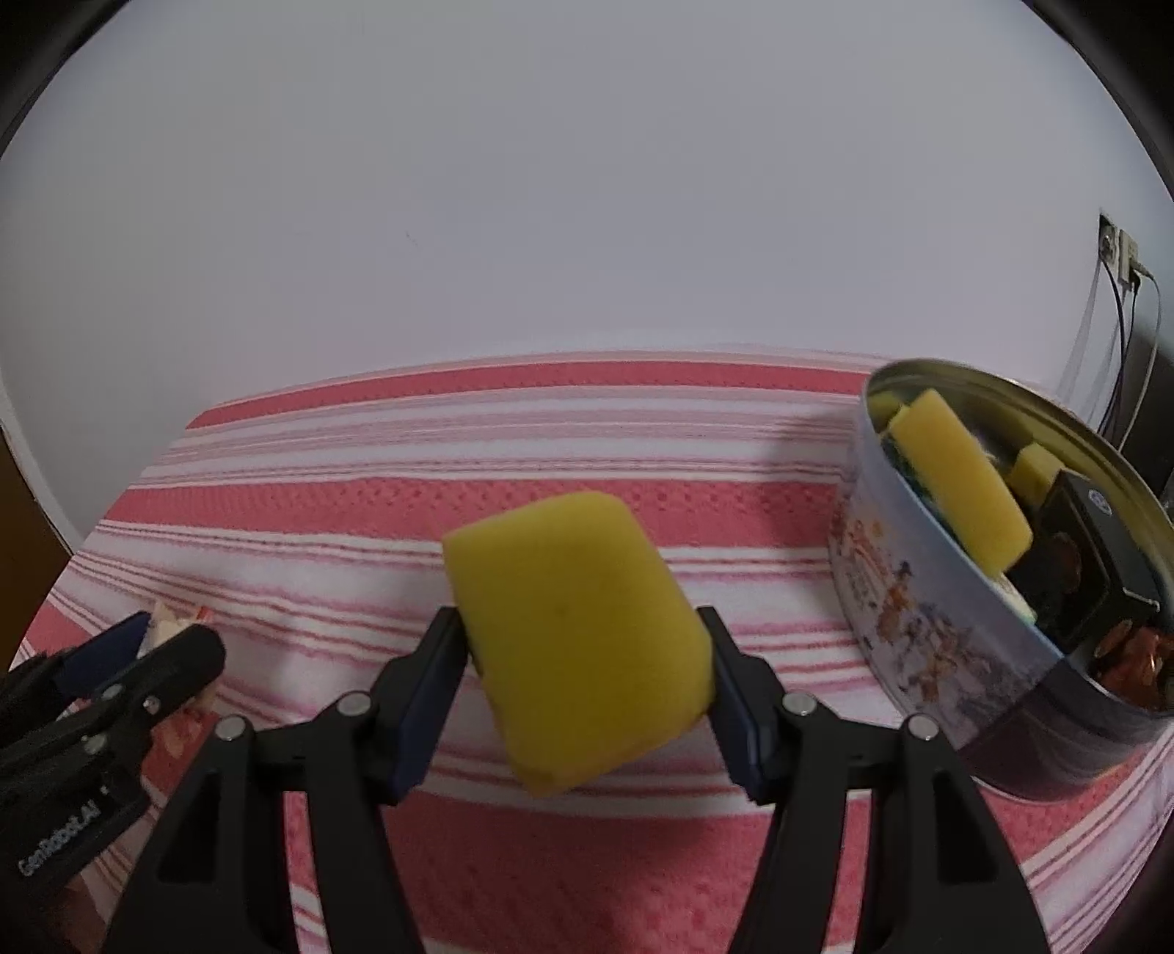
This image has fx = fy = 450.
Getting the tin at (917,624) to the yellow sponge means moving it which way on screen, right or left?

Left

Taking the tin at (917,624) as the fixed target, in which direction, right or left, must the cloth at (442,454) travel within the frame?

Right

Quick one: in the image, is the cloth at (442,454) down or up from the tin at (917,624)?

Up

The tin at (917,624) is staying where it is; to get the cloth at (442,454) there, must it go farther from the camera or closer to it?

Closer

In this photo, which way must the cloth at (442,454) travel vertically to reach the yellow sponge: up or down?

Down

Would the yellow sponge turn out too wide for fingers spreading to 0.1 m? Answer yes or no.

No

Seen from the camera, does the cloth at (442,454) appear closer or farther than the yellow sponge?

Farther

